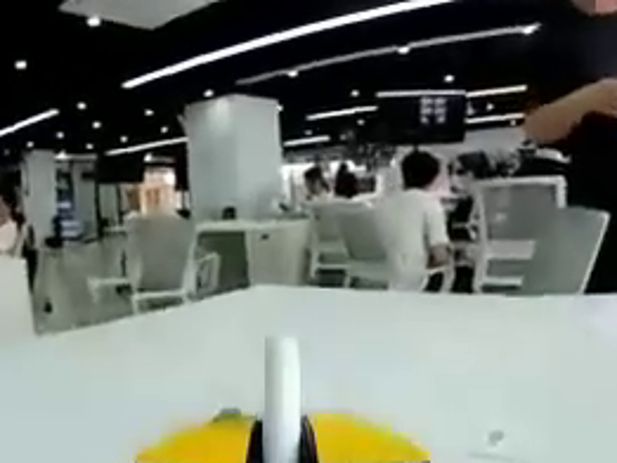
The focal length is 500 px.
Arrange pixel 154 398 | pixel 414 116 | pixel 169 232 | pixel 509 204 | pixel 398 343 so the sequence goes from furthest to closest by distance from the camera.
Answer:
1. pixel 414 116
2. pixel 169 232
3. pixel 509 204
4. pixel 398 343
5. pixel 154 398

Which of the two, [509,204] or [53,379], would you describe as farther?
[509,204]

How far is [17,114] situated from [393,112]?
4.626 m

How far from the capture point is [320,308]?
0.955 m

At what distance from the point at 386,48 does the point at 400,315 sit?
5.070 meters

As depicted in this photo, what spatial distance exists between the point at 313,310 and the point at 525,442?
0.589 meters

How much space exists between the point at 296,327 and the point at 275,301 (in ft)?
0.748

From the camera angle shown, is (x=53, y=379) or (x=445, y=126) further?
(x=445, y=126)

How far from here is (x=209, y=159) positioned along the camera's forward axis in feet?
21.576

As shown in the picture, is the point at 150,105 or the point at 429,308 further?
the point at 150,105

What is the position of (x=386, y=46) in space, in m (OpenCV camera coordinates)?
(0.906, -2.091, 5.344)

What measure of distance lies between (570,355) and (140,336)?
0.634 meters

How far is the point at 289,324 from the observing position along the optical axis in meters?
0.825

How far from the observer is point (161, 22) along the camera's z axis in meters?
3.485

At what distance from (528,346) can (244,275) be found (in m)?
3.409

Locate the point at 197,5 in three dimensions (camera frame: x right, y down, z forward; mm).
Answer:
(-800, -1640, 3305)

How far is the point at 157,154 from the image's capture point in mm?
5596

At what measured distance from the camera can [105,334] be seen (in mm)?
775

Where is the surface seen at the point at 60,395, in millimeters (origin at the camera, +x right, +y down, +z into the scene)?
(-279, 193, 499)

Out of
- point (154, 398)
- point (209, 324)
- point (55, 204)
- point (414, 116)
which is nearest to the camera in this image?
point (154, 398)

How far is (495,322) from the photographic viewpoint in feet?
2.416

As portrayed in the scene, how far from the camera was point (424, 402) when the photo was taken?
0.471 m

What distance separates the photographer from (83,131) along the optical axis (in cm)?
538.4
